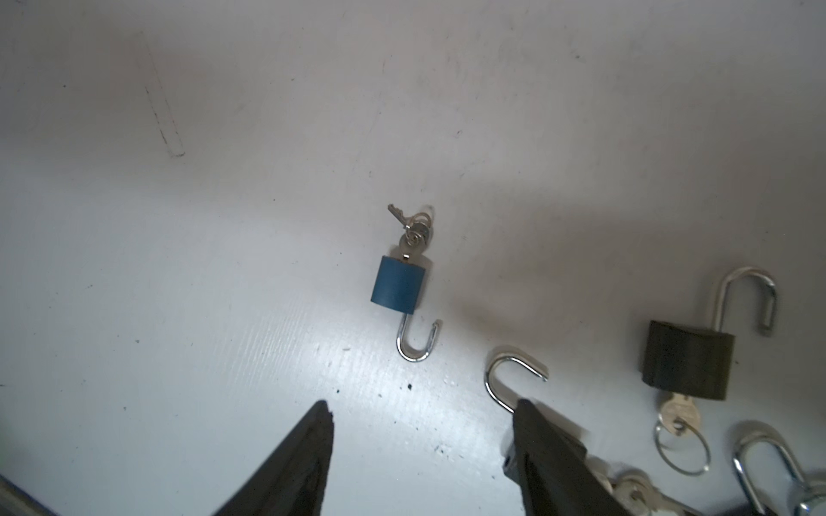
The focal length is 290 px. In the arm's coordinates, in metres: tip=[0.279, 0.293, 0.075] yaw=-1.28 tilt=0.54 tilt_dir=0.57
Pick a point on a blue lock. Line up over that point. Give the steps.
Blue lock: pixel (396, 286)
Spot straight below the gripper: (440, 354)
Gap right in the image: about -0.023 m
Gap up in the image: about 0.036 m
Image right, in the arm's axes = (cos(yaw), sin(yaw)) = (cos(-1.28), sin(-1.28)) = (0.287, -0.958)
Image up, in the arm's axes = (-sin(yaw), cos(yaw)) = (0.958, 0.287)
Move = gap right * image right + gap up * image up = -0.023 * (0.287, -0.958) + 0.036 * (0.958, 0.287) = (0.028, 0.032) m
New position = tip + move = (0.279, 0.293) + (0.028, 0.032) = (0.307, 0.325) m
Length of the move = sqrt(0.028^2 + 0.032^2) = 0.043 m
Lined up before moving (within 0.02 m)? 0.043 >= 0.02, so no
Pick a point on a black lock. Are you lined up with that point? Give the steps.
Black lock: pixel (688, 359)
Spot straight below the gripper: (440, 354)
Gap right in the image: about 0.113 m
Gap up in the image: about 0.006 m
Image right, in the arm's axes = (cos(yaw), sin(yaw)) = (cos(-1.28), sin(-1.28)) = (0.287, -0.958)
Image up, in the arm's axes = (-sin(yaw), cos(yaw)) = (0.958, 0.287)
Move = gap right * image right + gap up * image up = 0.113 * (0.287, -0.958) + 0.006 * (0.958, 0.287) = (0.038, -0.107) m
New position = tip + move = (0.279, 0.293) + (0.038, -0.107) = (0.317, 0.186) m
Length of the move = sqrt(0.038^2 + (-0.107)^2) = 0.114 m
Lined up (within 0.02 m)? 0.114 >= 0.02, so no
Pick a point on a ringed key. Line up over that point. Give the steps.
Ringed key: pixel (679, 413)
Spot straight below the gripper: (440, 354)
Gap right in the image: about 0.115 m
Gap up in the image: about -0.021 m
Image right, in the arm's axes = (cos(yaw), sin(yaw)) = (cos(-1.28), sin(-1.28)) = (0.287, -0.958)
Image up, in the arm's axes = (-sin(yaw), cos(yaw)) = (0.958, 0.287)
Move = gap right * image right + gap up * image up = 0.115 * (0.287, -0.958) + (-0.021) * (0.958, 0.287) = (0.013, -0.116) m
New position = tip + move = (0.279, 0.293) + (0.013, -0.116) = (0.292, 0.177) m
Length of the move = sqrt(0.013^2 + (-0.116)^2) = 0.117 m
Lined up before moving (within 0.02 m)? 0.117 >= 0.02, so no
